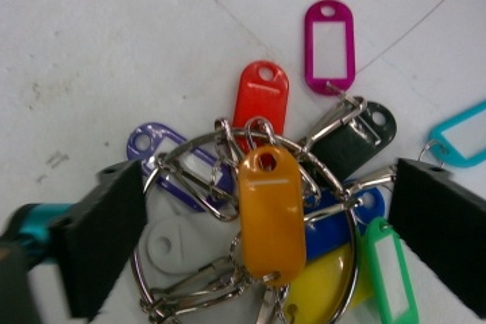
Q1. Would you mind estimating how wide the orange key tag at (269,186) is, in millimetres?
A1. 21 millimetres

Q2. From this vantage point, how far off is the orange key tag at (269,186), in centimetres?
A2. 10.1 centimetres

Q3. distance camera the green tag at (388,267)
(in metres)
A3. 0.107 metres

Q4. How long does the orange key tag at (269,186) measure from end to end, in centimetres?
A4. 4.8 centimetres

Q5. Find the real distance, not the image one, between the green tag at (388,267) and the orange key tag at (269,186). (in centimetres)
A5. 5.4 centimetres

